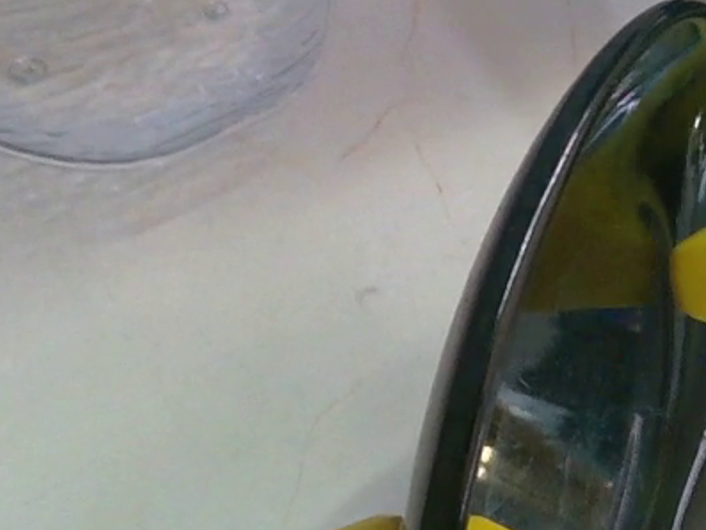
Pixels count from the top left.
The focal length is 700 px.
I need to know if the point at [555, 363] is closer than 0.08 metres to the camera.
no

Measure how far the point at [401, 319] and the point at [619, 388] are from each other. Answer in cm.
11.0 centimetres

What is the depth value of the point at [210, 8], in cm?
22.7 centimetres

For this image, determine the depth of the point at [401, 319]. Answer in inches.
9.7 inches

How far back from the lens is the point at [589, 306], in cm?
13.0 centimetres

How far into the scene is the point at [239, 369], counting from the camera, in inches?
8.2 inches

